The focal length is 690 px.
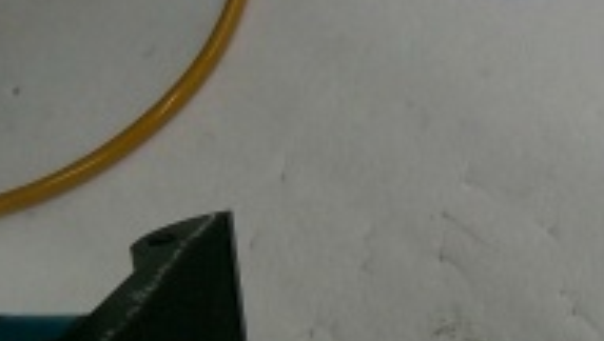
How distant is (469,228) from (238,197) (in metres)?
0.058

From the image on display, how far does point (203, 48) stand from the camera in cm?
19.6

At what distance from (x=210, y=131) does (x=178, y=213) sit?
0.024m

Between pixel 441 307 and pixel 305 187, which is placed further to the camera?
pixel 305 187

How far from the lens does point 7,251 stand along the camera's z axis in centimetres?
18.5

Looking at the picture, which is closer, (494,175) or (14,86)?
(494,175)

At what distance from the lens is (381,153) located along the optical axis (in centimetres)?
17.5

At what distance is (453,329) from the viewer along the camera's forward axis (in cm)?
15.1

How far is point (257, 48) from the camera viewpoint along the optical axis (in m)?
0.198

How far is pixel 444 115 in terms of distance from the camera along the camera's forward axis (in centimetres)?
17.6

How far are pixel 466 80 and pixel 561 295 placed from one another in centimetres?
6.3

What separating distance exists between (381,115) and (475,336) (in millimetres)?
63

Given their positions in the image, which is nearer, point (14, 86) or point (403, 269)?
point (403, 269)

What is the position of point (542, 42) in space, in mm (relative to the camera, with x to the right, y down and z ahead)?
(65, -35, 179)

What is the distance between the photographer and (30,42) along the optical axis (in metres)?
0.215

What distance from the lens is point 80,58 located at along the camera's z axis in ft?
0.684

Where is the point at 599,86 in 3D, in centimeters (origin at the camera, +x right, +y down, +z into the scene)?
(7.7, -2.2, 17.0)
